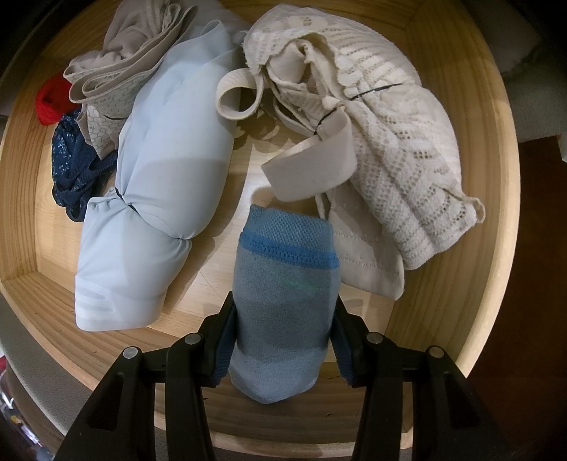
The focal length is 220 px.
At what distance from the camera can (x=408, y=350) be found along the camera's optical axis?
0.07m

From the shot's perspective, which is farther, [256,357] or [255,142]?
[255,142]

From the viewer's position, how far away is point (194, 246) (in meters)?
0.17

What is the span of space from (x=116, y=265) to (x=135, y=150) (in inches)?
2.97

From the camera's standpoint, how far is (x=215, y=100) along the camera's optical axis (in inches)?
3.74

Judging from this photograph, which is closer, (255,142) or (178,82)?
(178,82)

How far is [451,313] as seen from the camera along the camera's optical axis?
88mm

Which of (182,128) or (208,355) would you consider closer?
(208,355)

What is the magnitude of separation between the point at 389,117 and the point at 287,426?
7.11 inches

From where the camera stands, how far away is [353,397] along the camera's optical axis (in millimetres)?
133

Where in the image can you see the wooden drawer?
[496, 177]

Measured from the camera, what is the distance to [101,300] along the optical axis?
0.359ft

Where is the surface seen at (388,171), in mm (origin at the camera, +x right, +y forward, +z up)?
(41, 72, 27)

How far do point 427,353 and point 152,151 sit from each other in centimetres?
16.8

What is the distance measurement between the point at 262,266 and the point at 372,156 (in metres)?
0.06

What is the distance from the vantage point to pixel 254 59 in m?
0.07

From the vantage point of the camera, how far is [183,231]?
121 millimetres

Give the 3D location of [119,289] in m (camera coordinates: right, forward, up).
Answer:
(-0.111, 0.116, -0.034)
